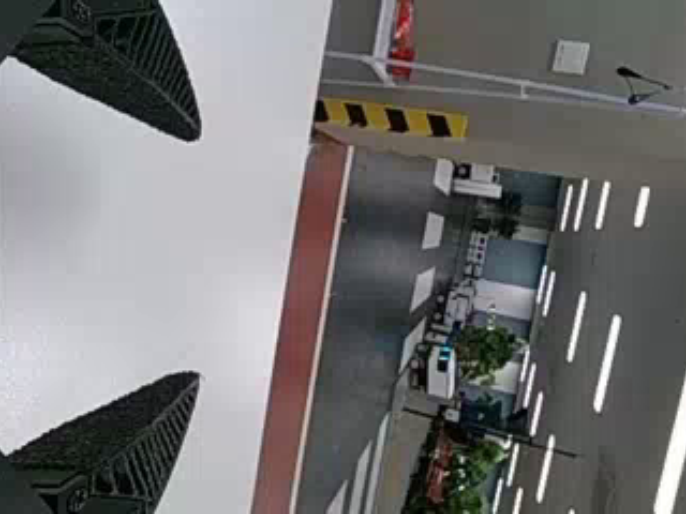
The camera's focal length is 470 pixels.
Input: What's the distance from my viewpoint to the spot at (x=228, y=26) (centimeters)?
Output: Approximately 33.9 cm.
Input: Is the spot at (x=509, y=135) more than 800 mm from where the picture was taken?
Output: yes
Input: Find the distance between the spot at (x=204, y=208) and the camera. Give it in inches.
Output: Depth: 14.1 in.
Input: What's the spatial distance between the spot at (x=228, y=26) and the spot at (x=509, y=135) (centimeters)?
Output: Approximately 174.5 cm.
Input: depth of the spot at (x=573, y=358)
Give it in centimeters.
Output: Around 747.6 cm.
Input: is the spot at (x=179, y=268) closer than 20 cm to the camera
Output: no
